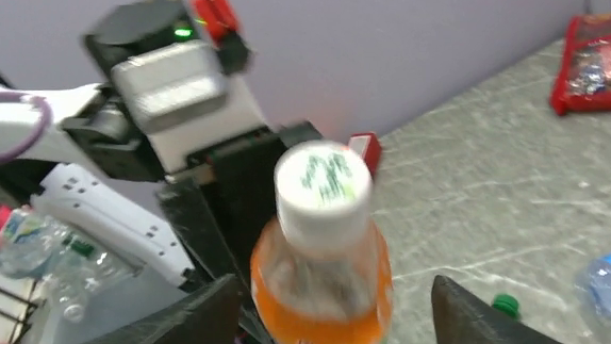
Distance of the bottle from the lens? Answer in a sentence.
The z-distance from the camera to the bottle is 152 mm.
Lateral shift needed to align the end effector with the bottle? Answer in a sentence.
Centering the tool tip on the bottle calls for a sideways translation of 3 mm to the left.
